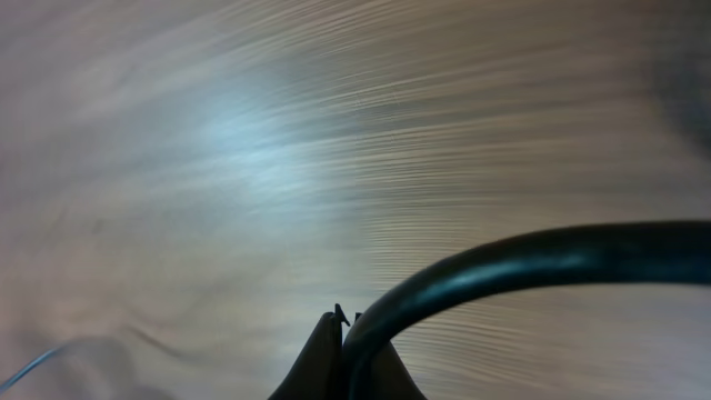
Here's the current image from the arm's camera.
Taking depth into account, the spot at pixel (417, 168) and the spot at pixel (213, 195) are 15 cm apart.
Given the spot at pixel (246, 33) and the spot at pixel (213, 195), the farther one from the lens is the spot at pixel (213, 195).
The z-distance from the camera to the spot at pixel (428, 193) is 20 cm.
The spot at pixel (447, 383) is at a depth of 22 cm.
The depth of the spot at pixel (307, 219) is 23 cm.
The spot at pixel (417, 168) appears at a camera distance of 20 cm.
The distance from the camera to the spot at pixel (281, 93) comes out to 22 cm.
